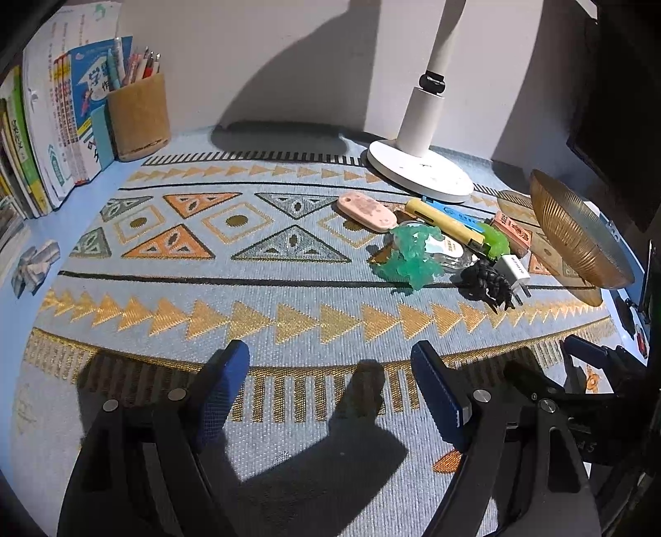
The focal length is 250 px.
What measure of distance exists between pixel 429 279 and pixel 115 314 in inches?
8.68

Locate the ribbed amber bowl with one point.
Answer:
(578,240)

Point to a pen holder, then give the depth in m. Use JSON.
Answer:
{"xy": [138, 118], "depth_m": 0.227}

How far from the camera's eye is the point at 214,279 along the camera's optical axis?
0.159m

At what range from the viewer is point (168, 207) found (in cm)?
20.1

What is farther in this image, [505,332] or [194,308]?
[505,332]

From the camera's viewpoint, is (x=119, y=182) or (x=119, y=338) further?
(x=119, y=182)

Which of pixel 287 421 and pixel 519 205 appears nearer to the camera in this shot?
pixel 287 421

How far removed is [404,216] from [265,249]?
13.9cm

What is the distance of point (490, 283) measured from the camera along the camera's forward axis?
0.171m

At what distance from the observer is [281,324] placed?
145 millimetres

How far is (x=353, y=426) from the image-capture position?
11.2 centimetres

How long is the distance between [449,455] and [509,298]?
132 millimetres

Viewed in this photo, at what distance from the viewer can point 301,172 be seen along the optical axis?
0.874 ft

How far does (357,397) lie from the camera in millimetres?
123

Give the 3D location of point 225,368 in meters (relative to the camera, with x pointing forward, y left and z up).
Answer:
(0.087, 0.039, -0.036)

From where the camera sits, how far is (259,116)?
33.3 centimetres

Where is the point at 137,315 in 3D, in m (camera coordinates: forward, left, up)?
(0.129, 0.123, -0.026)

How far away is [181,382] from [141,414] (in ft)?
0.183
